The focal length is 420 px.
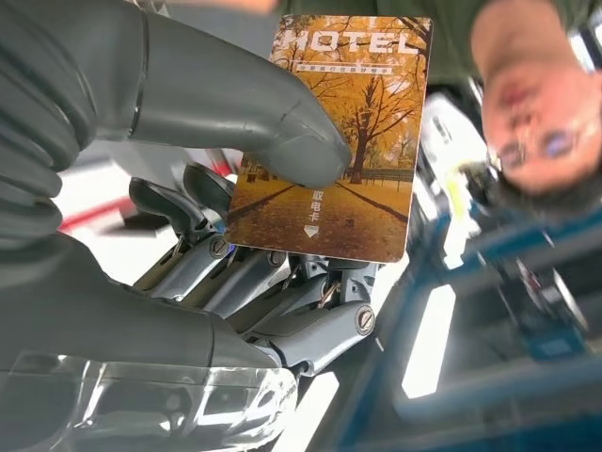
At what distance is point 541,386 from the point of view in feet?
7.040

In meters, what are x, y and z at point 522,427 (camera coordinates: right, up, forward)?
(1.132, -1.034, 2.037)

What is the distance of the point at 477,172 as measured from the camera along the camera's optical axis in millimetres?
1956

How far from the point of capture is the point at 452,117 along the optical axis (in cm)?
180.2

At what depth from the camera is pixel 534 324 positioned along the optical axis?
207.7 cm

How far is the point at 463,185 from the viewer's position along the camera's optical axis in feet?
6.734

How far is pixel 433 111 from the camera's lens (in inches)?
71.96

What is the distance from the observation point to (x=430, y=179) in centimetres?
202.7

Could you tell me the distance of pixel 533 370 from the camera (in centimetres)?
218.9

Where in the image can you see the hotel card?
(381, 141)

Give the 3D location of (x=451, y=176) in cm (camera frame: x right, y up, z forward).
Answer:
(73.9, 24.3, 199.9)

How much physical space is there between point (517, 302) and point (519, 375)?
0.414 m
